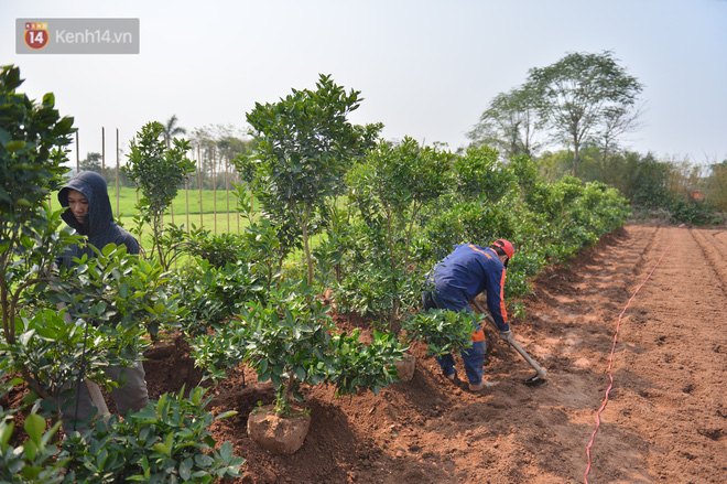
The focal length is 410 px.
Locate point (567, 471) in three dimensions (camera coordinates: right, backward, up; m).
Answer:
(1.45, -2.92, -1.63)

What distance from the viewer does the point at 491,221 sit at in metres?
5.08

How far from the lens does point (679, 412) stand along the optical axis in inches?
153

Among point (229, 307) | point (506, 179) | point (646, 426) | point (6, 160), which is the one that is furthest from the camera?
point (506, 179)

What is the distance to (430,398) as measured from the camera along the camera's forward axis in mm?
4016

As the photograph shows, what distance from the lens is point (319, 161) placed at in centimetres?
311

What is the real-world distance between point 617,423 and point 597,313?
363 cm

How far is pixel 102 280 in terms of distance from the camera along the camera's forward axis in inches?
68.4

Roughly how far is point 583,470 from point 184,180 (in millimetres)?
4852

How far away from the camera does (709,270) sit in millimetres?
10008

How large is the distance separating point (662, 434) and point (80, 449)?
4.21m

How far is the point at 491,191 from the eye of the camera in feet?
20.7

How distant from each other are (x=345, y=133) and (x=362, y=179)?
1.24 metres

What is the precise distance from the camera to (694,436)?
137 inches

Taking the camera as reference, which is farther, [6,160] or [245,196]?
[245,196]

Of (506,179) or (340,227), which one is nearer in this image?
(340,227)

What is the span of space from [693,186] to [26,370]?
3293 centimetres

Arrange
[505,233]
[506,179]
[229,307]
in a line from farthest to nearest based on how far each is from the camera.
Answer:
[506,179], [505,233], [229,307]

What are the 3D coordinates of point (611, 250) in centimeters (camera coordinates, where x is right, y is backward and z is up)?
(852, -1408, -30)

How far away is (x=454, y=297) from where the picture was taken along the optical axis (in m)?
4.24

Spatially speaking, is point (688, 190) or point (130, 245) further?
point (688, 190)

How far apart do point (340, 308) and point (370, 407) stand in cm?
124

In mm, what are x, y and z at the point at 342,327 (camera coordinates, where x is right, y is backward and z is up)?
(-272, -5199, -1088)
